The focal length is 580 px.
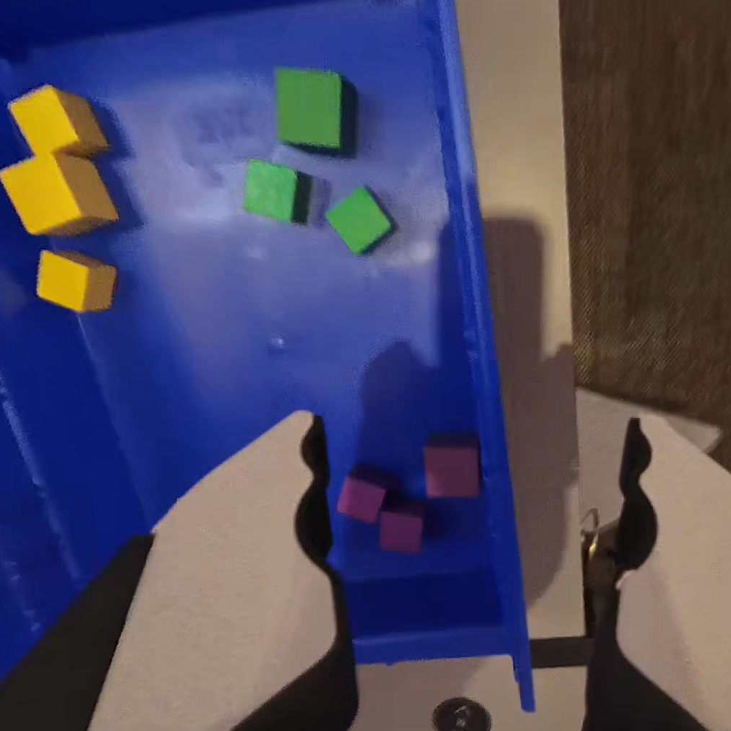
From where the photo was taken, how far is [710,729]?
0.170 feet

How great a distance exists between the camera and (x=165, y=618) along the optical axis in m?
0.077

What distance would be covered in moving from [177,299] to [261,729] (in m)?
0.260

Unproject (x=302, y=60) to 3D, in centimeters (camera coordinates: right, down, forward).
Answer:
(-2.1, -12.0, 26.9)

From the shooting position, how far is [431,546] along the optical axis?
296 mm

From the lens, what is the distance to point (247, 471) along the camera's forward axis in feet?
0.353

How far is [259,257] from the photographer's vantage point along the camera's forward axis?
290 mm

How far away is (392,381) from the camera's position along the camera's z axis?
0.285 m

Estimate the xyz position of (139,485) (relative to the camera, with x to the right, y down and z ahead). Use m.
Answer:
(-0.114, 0.066, 0.324)

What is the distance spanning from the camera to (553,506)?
27.7 cm

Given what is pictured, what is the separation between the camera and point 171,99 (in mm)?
286

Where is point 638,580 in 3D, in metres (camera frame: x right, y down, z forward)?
(0.038, 0.030, 0.073)

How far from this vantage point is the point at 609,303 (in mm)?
948
